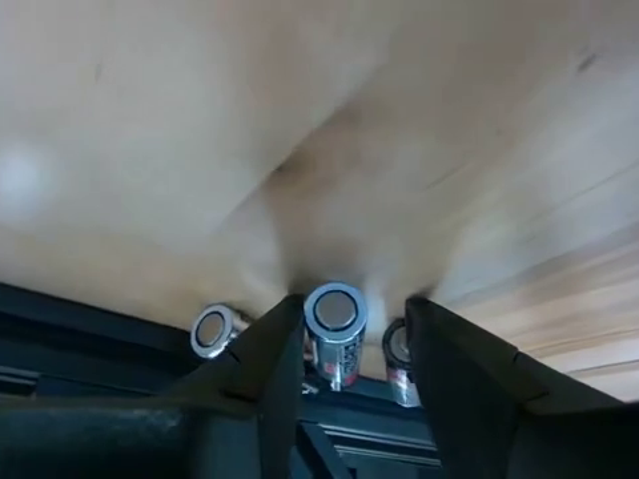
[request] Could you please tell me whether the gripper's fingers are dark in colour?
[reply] Yes, the gripper's fingers are dark.
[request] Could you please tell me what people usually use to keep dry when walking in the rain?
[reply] An umbrella or raincoat
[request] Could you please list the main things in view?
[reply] Some small cylindrical batteries, a dark gripper, a pale wooden surface and a dark object along the lower edge are in view.
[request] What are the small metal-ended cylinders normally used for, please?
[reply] Powering small electronic devices
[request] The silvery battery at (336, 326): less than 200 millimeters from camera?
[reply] Yes.
